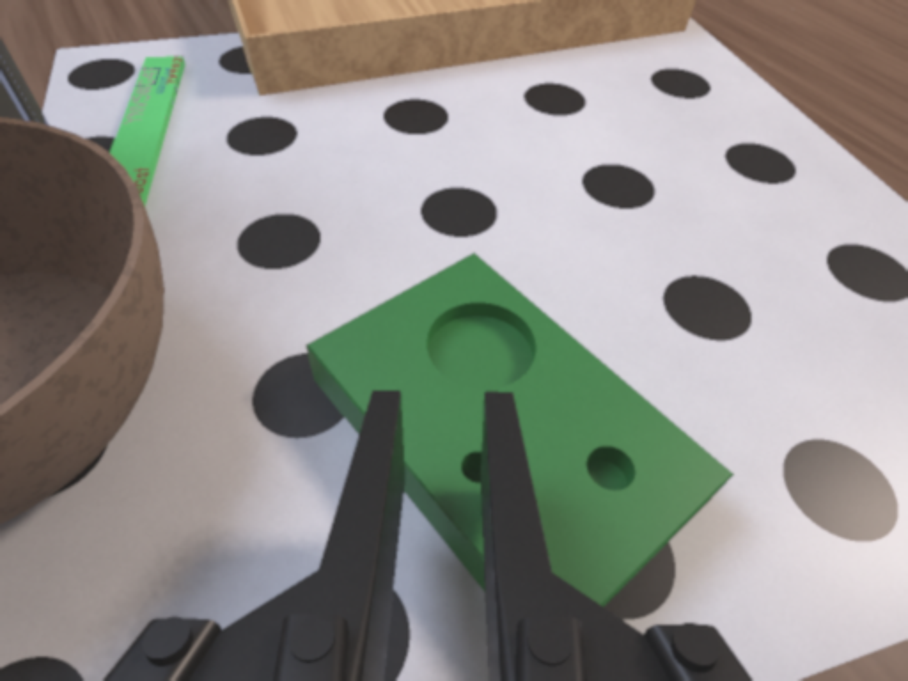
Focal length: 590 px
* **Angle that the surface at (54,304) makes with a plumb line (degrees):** 90
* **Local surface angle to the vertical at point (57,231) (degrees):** 26
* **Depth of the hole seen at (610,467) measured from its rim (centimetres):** 0.6
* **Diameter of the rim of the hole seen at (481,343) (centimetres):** 2.6
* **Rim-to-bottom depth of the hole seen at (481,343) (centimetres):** 0.5
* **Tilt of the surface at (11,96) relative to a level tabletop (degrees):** 90
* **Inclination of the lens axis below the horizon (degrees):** 52
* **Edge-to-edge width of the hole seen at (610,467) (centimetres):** 1.0
